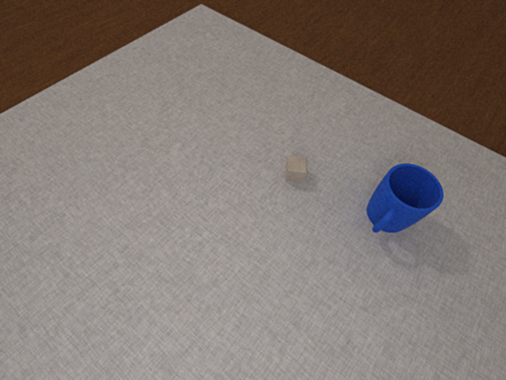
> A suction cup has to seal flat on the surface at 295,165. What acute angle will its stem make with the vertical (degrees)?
0 deg
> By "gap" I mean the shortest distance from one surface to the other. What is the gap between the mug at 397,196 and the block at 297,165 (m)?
0.108 metres
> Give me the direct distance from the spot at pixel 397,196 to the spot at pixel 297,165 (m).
0.173 metres
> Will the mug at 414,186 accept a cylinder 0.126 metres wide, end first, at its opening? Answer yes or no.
No
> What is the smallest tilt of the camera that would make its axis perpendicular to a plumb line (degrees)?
59 deg
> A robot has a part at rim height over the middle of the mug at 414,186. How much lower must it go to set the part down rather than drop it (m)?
0.081 metres
